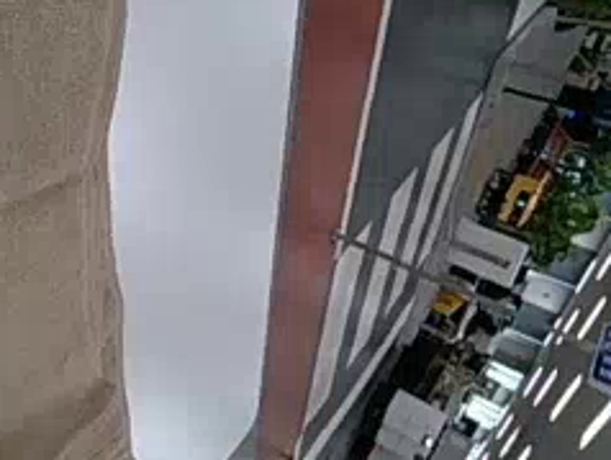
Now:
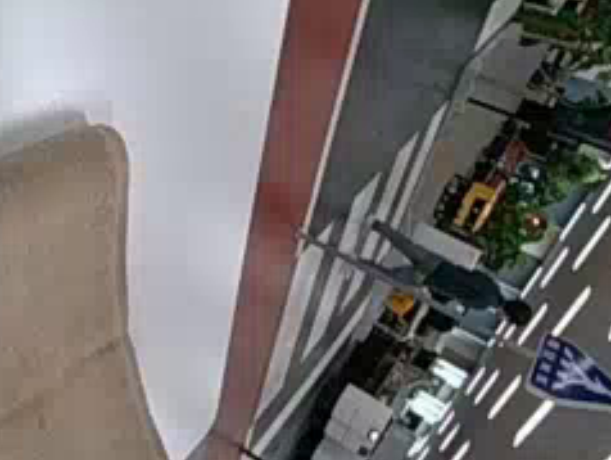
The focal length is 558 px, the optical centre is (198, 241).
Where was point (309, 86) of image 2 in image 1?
[336, 84]
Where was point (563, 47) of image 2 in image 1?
[603, 29]
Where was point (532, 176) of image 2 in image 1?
[578, 165]
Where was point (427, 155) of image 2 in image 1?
[464, 151]
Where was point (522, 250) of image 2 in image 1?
[573, 242]
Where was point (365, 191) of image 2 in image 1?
[402, 190]
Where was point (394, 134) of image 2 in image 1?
[428, 131]
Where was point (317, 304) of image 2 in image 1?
[359, 308]
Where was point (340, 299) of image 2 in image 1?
[383, 301]
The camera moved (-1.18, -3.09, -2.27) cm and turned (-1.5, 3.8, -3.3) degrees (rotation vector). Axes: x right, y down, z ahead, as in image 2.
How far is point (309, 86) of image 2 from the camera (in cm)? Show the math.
Same point in image 1: (336, 84)
Lens distortion: small
Corrected for the turn = (336, 84) rotated by (1.5, -3.8, 3.3) degrees = (307, 78)
Parallax in y = 78 - 86 = -8 px, too small to triangulate
Depth ≈ 268.6 cm
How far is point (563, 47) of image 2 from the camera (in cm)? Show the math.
Same point in image 1: (603, 29)
Lens distortion: too large to triangulate
Depth ≈ 746.9 cm
